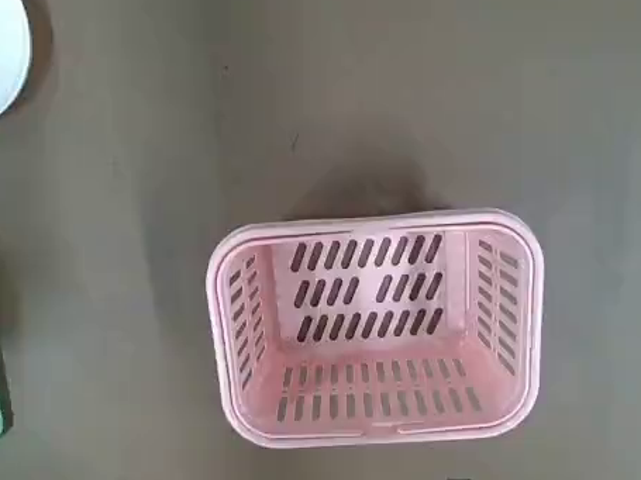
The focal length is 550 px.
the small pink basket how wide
273 mm.
